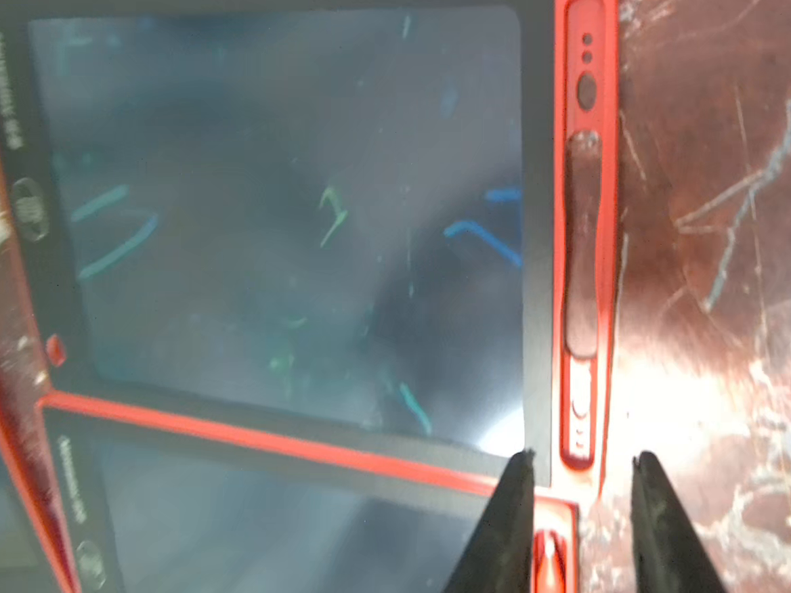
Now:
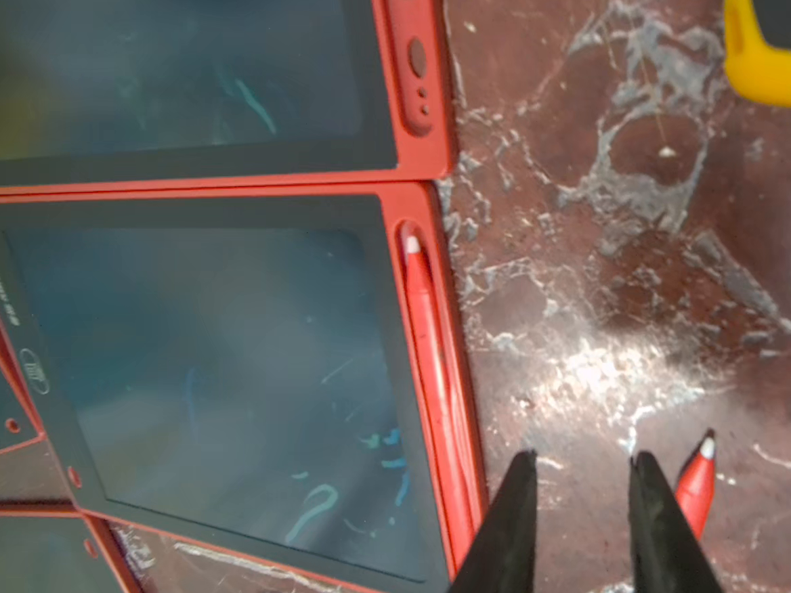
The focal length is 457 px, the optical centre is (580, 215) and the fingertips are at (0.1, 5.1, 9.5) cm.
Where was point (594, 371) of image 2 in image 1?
out of view
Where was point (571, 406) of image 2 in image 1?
out of view
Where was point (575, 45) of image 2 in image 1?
[725, 431]
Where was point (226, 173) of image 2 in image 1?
[369, 451]
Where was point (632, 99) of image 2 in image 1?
[768, 479]
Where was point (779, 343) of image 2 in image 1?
out of view
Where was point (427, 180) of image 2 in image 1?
[575, 503]
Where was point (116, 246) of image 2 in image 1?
[226, 481]
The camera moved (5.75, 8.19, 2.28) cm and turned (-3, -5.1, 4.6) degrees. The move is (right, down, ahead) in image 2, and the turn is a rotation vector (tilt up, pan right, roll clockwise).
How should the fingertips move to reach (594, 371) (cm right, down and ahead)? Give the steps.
Match in image 1: out of view, so can't triangulate
Depth ≈ 12.4 cm
Right of the camera ≈ 0.4 cm
Down from the camera ≈ 3.9 cm
From the fingertips = (right, down, depth) - fingertips = (0.4, 3.9, 12.4) - (0.1, 5.1, 9.5) = (0.3, -1.2, 2.9) cm
If I closed now, would that point be between the fingertips? no
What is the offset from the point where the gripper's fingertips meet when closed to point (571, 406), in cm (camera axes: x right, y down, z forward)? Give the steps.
Match in image 1: out of view, so can't triangulate
Depth ≈ 12.9 cm
Right of the camera ≈ -0.2 cm
Down from the camera ≈ 5.0 cm
From the fingertips = (right, down, depth) - fingertips = (-0.2, 5.0, 12.9) - (0.1, 5.1, 9.5) = (-0.3, -0.1, 3.4) cm
If I closed now, would that point be between the fingertips? no
